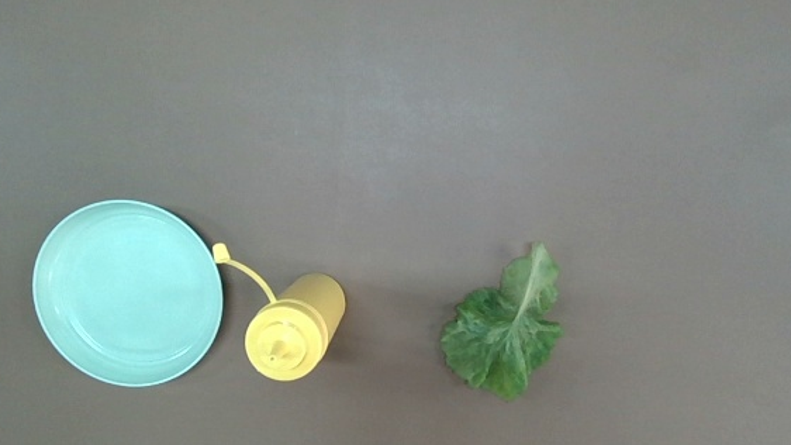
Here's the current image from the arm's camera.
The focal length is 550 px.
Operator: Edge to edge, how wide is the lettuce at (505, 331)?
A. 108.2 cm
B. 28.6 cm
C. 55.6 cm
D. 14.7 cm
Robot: D.
